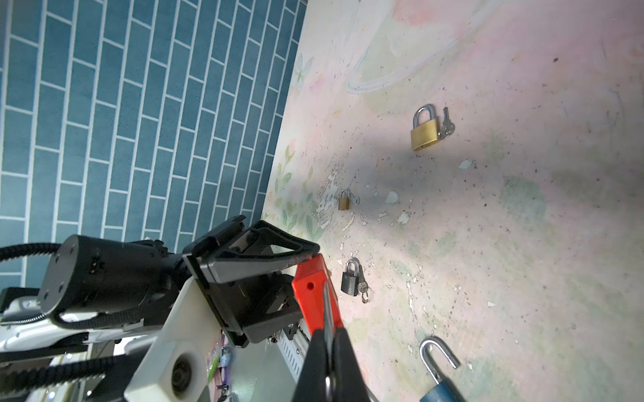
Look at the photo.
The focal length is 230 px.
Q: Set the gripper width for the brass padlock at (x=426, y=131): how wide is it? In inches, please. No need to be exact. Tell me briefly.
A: It's about 1 in across.
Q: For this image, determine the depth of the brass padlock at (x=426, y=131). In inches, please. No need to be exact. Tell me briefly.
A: Somewhere near 11 in.
